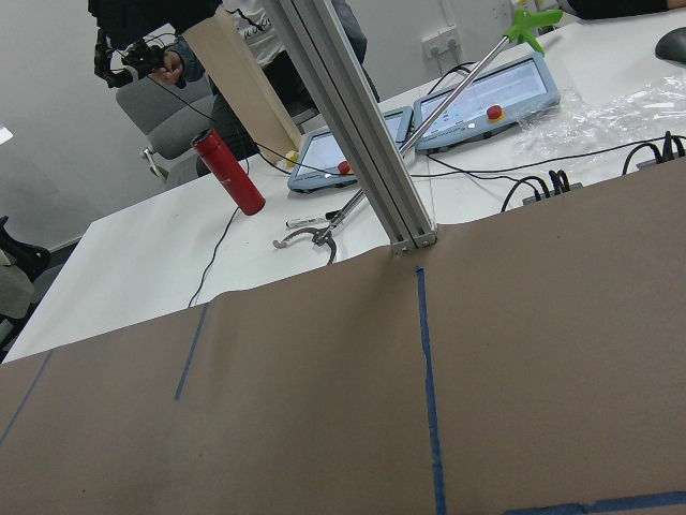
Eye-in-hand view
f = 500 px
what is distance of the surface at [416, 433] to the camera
Around 54.0 cm

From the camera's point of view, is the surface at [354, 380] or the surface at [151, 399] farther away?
The surface at [151, 399]

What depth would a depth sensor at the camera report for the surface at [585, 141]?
Around 86.6 cm

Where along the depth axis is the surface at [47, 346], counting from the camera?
Around 123.5 cm

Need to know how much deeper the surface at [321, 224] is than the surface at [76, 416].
Around 23.4 cm

